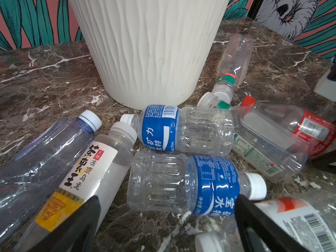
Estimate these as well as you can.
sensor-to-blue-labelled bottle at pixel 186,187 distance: 15 cm
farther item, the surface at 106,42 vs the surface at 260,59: The surface at 260,59
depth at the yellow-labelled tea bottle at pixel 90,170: 15 cm
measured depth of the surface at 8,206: 14 cm
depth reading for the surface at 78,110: 26 cm
